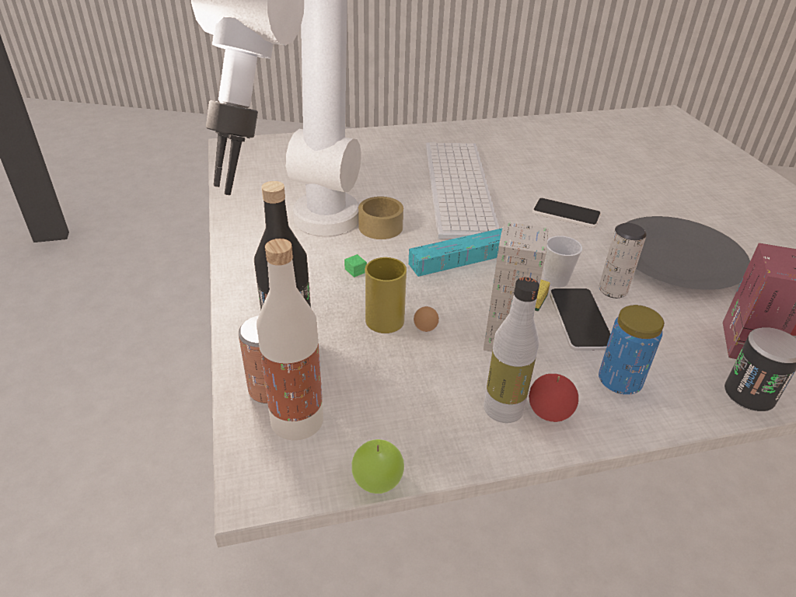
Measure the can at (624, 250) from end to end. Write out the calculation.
True size ≈ 13.8 cm
Opposite edges: (610, 296), (633, 223)
Size in the image = sqrt((633 - 610)^2 + (296 - 223)^2) = 77 px
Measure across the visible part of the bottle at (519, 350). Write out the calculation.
True size ≈ 5.7 cm
Opposite edges: (493, 345), (536, 354)
Size in the image = sqrt((536 - 493)^2 + (354 - 345)^2) = 44 px
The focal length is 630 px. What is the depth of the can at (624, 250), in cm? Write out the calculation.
Distance = focal length * true size / size in the image = 630 * 13.8 / 77 = 112.9 cm
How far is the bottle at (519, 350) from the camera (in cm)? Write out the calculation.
Distance = focal length * true size / size in the image = 630 * 5.7 / 44 = 81.6 cm
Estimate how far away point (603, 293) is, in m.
1.165
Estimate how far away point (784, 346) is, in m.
0.905
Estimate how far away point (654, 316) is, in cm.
91.7
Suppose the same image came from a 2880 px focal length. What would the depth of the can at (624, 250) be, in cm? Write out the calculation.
Distance = focal length * true size / size in the image = 2880 * 13.8 / 77 = 516.2 cm
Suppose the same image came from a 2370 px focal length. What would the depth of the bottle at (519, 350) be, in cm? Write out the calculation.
Distance = focal length * true size / size in the image = 2370 * 5.7 / 44 = 307.0 cm
